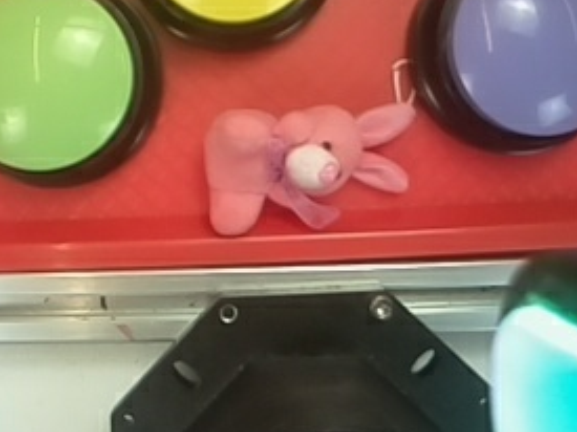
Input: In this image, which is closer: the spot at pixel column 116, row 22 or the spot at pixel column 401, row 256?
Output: spot at pixel column 116, row 22
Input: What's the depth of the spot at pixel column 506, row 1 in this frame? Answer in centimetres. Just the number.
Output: 26
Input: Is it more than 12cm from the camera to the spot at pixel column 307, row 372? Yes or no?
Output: Yes.
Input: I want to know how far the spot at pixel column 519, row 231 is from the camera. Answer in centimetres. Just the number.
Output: 29
